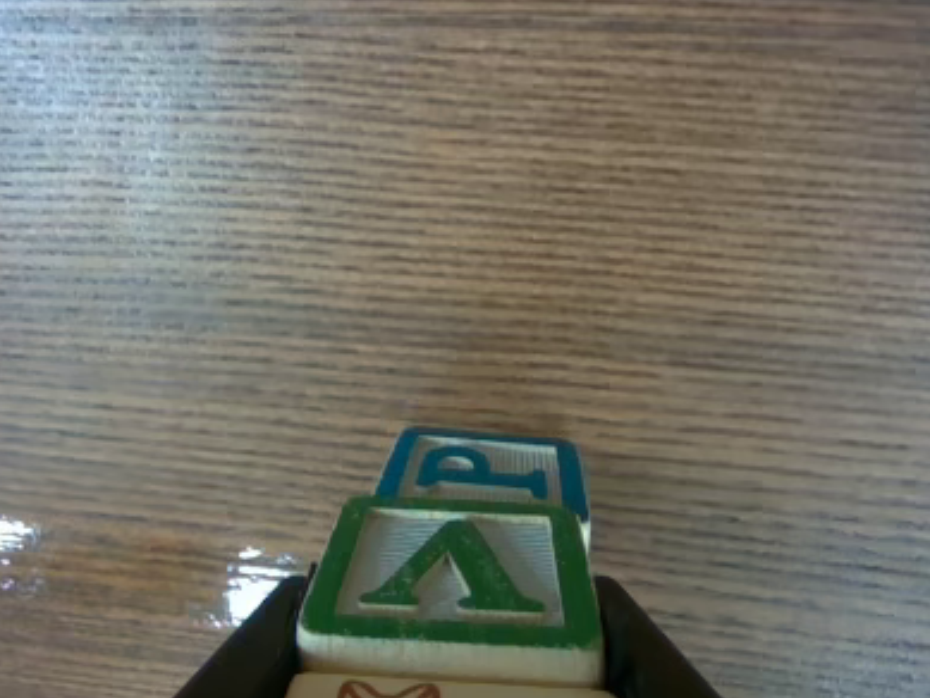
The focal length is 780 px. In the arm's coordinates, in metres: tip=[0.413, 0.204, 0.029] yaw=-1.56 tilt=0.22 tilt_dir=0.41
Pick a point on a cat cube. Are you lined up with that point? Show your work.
Cat cube: at (453, 586)
Where the gripper would land: (447, 614)
Gap right in the picture ≈ 0.001 m
Gap up in the picture ≈ 0.009 m
Picture right, in the arm's axes = (cos(yaw), sin(yaw)) = (cos(-1.56), sin(-1.56)) = (0.011, -1.000)
Picture up, in the arm's axes = (-sin(yaw), cos(yaw)) = (1.000, 0.011)
Move = gap right × picture right + gap up × picture up = 0.001 × (0.011, -1.000) + 0.009 × (1.000, 0.011) = (0.009, -0.001) m
Goal = tip + move = (0.413, 0.204) + (0.009, -0.001) = (0.422, 0.203) m
Length of the move = √(0.009² + (-0.001)²) = 0.009 m
Lined up (within 0.02 m)? 0.009 < 0.02, so yes
